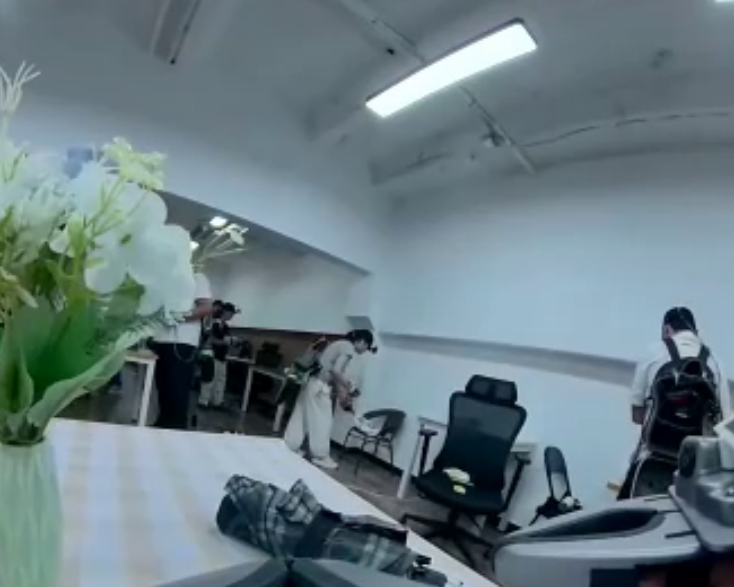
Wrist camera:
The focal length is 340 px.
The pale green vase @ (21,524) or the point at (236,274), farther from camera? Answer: The point at (236,274) lies farther out.
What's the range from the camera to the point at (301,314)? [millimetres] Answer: I'd say 4973 millimetres.
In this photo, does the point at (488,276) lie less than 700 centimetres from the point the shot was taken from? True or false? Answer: True.
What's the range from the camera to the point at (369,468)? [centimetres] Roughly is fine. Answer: Somewhere near 339 centimetres.
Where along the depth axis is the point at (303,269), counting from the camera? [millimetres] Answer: I'd say 5154 millimetres.
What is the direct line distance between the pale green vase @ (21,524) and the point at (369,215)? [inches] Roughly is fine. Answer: Straight line: 177 inches.
